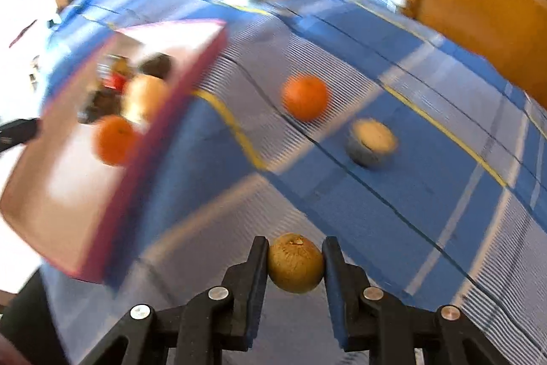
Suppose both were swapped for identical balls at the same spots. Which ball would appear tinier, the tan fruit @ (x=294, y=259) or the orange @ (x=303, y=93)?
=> the orange
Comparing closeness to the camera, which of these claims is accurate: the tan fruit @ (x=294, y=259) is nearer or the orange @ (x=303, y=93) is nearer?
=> the tan fruit is nearer
